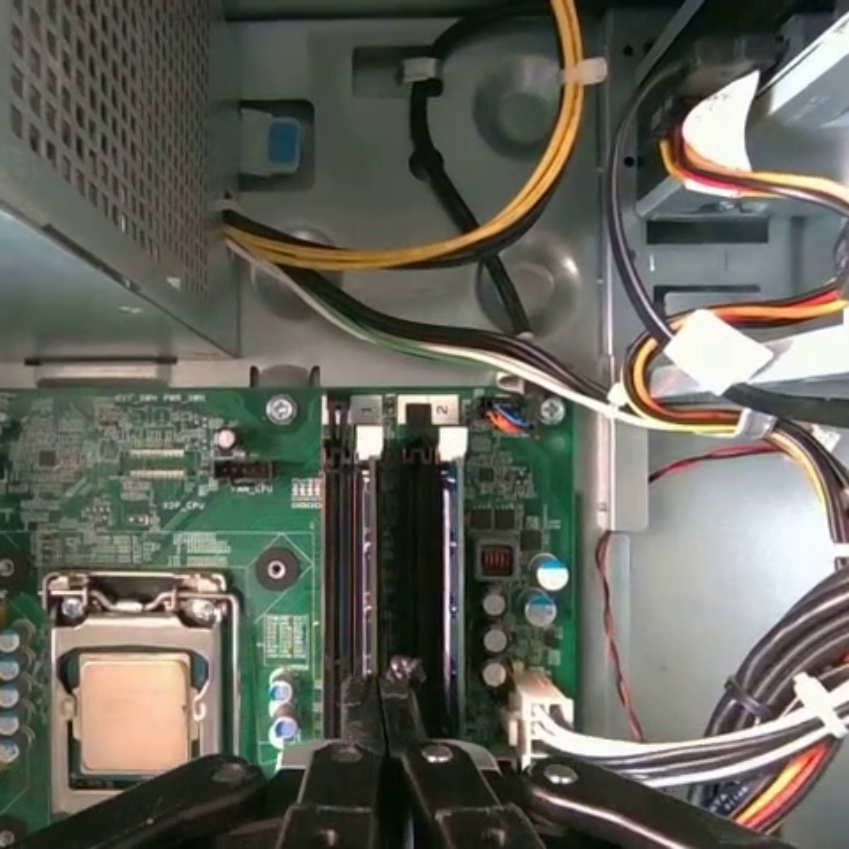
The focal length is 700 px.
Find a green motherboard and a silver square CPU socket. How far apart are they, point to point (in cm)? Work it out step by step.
Green motherboard: pixel (213, 533), depth ≈ 19.1 cm
Silver square CPU socket: pixel (135, 710), depth ≈ 18.5 cm
Offset in the image plane ≈ 5.0 cm
Depth offset = 19.1 - 18.5 = 0.6 cm
Straight-line distance = sqrt(offset in the image plane^2 + depth offset^2) = sqrt(5.0^2 + 0.6^2) = 5.0 cm
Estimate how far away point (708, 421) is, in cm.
16.4
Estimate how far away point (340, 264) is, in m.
0.17
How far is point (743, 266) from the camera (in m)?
0.19
